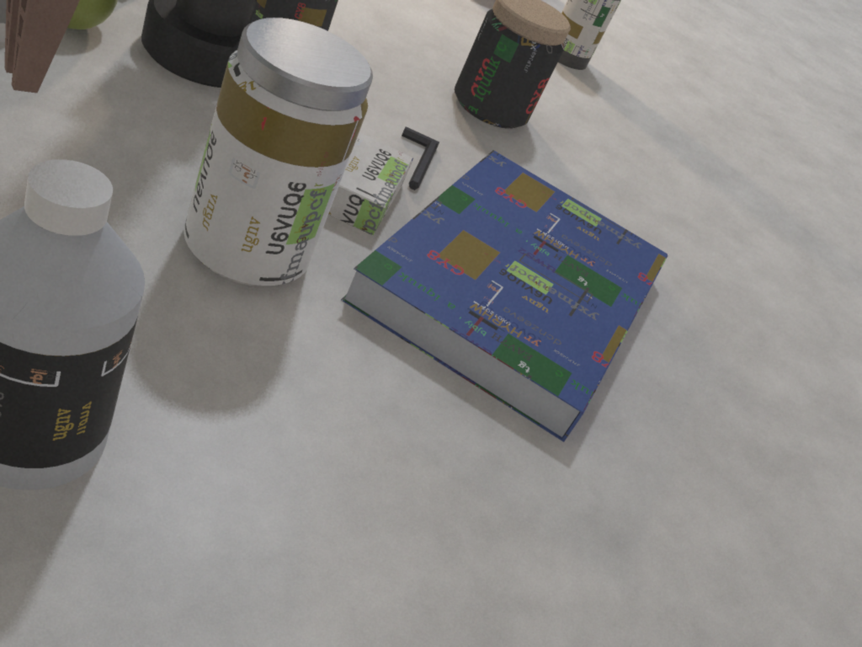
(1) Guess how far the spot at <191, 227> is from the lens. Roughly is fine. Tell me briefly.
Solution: About 56 cm from the camera.
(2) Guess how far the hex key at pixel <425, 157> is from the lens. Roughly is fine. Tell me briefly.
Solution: About 76 cm from the camera.
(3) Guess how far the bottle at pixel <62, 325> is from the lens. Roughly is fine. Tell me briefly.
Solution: About 36 cm from the camera.
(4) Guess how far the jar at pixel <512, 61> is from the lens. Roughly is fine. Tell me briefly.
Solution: About 82 cm from the camera.
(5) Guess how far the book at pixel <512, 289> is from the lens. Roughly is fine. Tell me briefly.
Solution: About 63 cm from the camera.
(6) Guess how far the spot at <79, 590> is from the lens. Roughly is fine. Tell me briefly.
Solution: About 39 cm from the camera.
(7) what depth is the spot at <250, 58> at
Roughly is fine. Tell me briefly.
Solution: Around 49 cm.
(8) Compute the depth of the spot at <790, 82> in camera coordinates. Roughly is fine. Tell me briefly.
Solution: Estimated at 134 cm.
